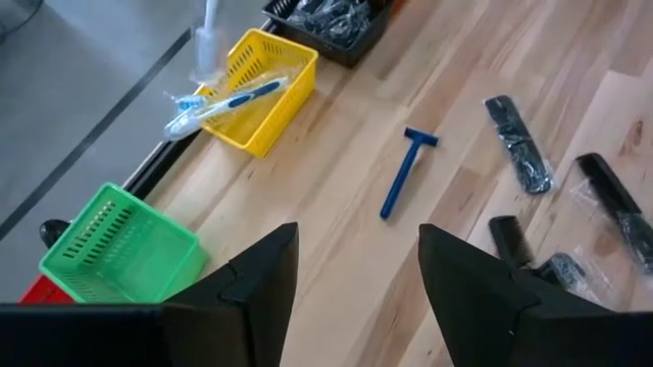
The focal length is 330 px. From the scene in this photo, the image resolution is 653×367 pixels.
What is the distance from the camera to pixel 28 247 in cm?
146.4

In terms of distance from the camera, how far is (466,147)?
0.379 metres

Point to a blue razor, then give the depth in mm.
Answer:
[406, 171], 370 mm

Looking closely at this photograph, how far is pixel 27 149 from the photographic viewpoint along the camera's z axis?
170.2 centimetres

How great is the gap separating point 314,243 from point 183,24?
1977 millimetres

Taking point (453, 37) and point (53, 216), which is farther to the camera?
point (53, 216)

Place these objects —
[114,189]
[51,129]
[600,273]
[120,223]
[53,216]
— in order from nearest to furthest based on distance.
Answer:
[600,273], [114,189], [120,223], [53,216], [51,129]

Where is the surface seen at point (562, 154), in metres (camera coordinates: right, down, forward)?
(0.255, -0.035, 0.356)

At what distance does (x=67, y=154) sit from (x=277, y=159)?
1747 mm

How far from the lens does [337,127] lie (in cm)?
42.0

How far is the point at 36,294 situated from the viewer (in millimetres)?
353

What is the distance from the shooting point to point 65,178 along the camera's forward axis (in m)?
1.579

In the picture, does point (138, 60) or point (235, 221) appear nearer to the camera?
point (235, 221)

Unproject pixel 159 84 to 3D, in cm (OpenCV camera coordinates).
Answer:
(-88.3, -53.4, 171.5)

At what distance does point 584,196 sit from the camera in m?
0.335

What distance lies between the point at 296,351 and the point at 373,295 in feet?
0.312

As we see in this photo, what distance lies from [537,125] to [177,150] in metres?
0.446

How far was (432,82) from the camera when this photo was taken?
1.385ft
